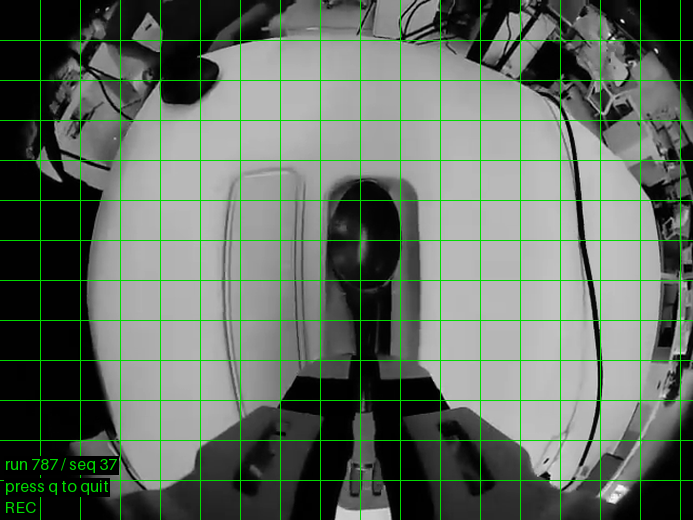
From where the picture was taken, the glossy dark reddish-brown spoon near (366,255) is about 12.4 centimeters away.
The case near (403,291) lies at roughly 13.3 centimeters from the camera.
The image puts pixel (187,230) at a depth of 13.6 centimeters.
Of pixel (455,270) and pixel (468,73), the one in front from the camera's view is pixel (455,270).
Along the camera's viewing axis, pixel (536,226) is 14.9 centimeters out.
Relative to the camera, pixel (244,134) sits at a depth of 14.9 centimeters.
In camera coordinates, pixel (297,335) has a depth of 12.9 centimeters.
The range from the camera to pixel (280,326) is 12.9 centimeters.
